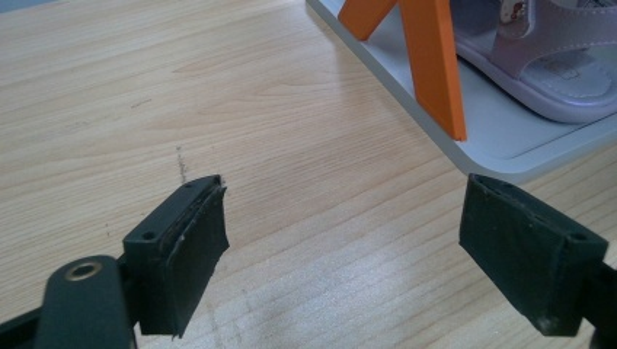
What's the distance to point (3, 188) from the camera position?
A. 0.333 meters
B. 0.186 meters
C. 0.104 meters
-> B. 0.186 meters
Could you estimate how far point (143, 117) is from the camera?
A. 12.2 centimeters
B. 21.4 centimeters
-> B. 21.4 centimeters
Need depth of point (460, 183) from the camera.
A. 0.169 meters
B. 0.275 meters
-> A. 0.169 meters
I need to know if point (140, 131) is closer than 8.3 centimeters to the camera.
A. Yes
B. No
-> B. No
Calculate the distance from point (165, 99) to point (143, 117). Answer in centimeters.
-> 2.0 centimeters
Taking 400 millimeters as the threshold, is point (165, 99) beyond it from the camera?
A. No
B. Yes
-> A. No
